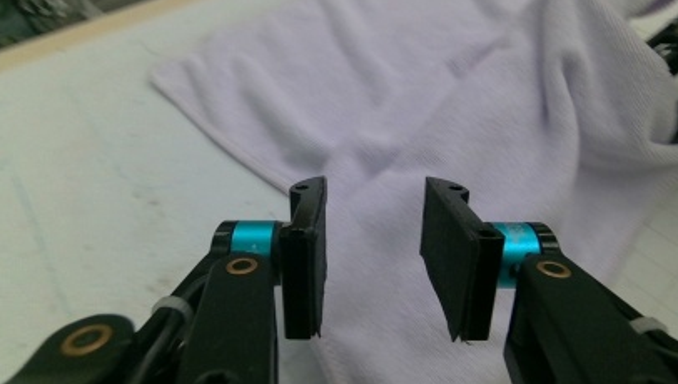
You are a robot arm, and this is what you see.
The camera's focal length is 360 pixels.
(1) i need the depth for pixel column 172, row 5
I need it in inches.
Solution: 14.1 in.
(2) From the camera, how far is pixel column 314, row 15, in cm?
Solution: 33.7 cm.
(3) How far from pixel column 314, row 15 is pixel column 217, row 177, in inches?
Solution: 7.8 in.
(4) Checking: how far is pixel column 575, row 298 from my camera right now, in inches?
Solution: 2.4 in.
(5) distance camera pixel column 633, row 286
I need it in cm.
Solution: 18.1 cm.
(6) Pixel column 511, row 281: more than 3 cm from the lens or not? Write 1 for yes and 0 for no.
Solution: 1
